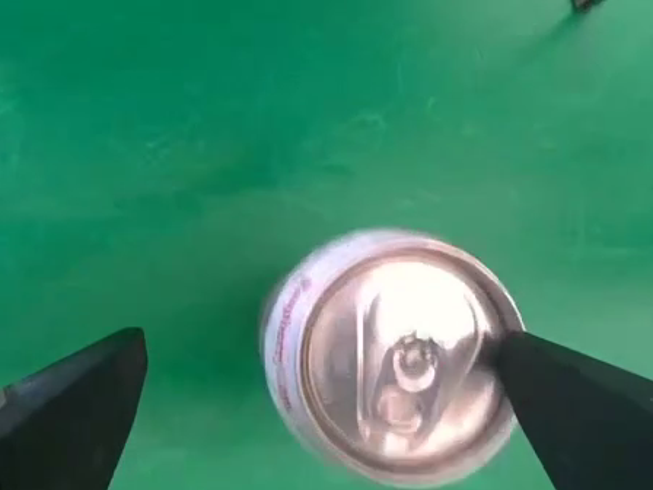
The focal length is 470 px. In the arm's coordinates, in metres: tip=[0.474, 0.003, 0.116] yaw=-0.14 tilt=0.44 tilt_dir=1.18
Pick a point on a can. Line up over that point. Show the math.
Can: at (388, 311)
Going straight down, the gripper lands at: (324, 349)
Error right in the image ≈ 0.013 m
Error up in the image ≈ 0.009 m
Image right, in the arm's axes = (cos(yaw), sin(yaw)) = (cos(-0.14), sin(-0.14)) = (0.990, -0.140)
Image up, in the arm's axes = (-sin(yaw), cos(yaw)) = (0.140, 0.990)
Move = error right × image right + error up × image up = 0.013 × (0.990, -0.140) + 0.009 × (0.140, 0.990) = (0.014, 0.007) m
Goal = tip + move = (0.474, 0.003) + (0.014, 0.007) = (0.488, 0.010) m
Length of the move = √(0.014² + 0.007²) = 0.016 m
Lined up before moving (within 0.02 m)? 0.016 < 0.02, so yes
